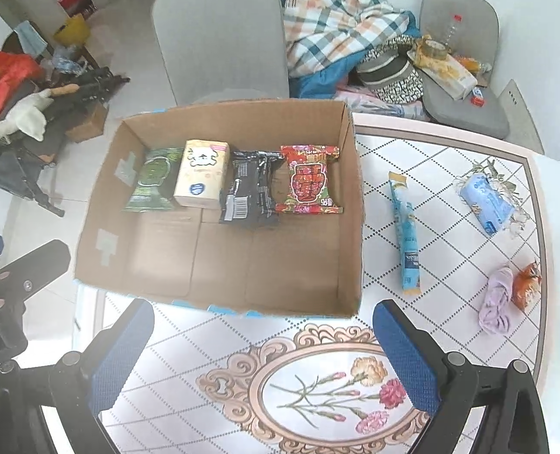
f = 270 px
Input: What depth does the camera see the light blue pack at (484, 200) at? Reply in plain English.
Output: 320 millimeters.
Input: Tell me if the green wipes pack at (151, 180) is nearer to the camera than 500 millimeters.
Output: Yes
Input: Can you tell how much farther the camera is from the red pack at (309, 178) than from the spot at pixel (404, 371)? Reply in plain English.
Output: 268 millimeters behind.
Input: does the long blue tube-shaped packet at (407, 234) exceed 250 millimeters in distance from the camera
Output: Yes
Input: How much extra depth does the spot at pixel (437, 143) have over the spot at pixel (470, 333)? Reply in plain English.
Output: Something like 88 millimeters.
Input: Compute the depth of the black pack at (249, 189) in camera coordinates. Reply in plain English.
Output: Approximately 360 millimeters.
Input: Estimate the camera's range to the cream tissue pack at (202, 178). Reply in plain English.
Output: The camera is 344 millimeters from the cream tissue pack at (202, 178).
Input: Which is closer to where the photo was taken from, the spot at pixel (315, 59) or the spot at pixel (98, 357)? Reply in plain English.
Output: The spot at pixel (98, 357), by the look of it.
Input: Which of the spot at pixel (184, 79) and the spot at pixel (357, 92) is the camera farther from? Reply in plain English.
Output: The spot at pixel (357, 92), I'd say.
